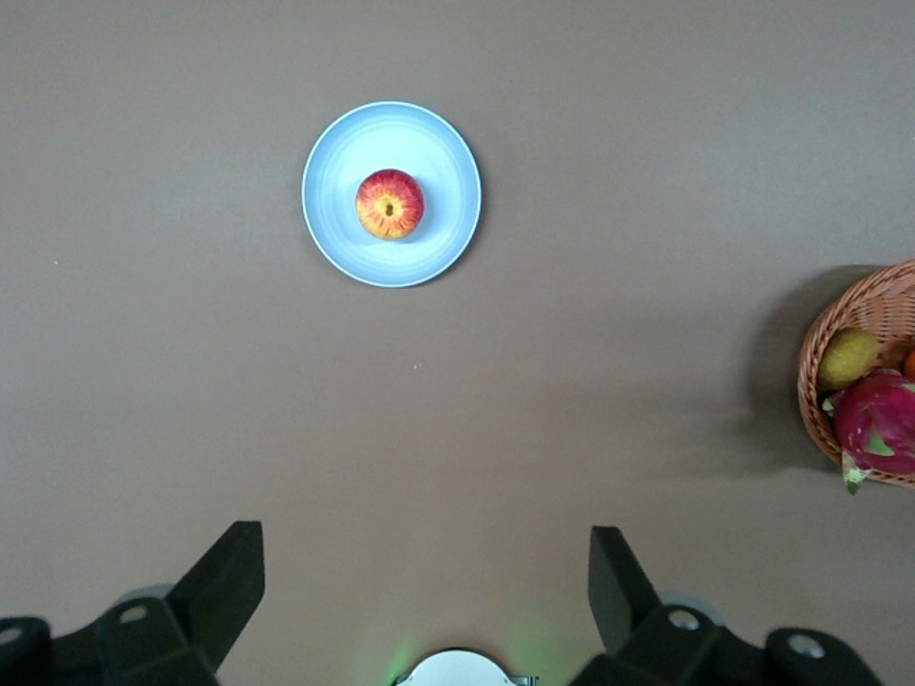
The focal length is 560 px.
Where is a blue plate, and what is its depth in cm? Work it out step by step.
Pixel: (402, 136)
Opposite edges: (391, 102), (391, 286)
Size in pixels = 286 − 102 = 184 px
Physical size ≈ 19.8 cm
Depth = focal length × physical size ÷ size in pixels = 560 × 19.8 ÷ 184 = 60.3 cm
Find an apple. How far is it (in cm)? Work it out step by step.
Pixel: (389, 196)
Opposite edges: (390, 169), (390, 239)
Size in pixels = 239 − 169 = 70 px
Physical size ≈ 7.1 cm
Depth = focal length × physical size ÷ size in pixels = 560 × 7.1 ÷ 70 = 56.8 cm
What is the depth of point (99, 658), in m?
0.096
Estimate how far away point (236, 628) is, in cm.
13.6
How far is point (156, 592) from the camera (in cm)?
74.3
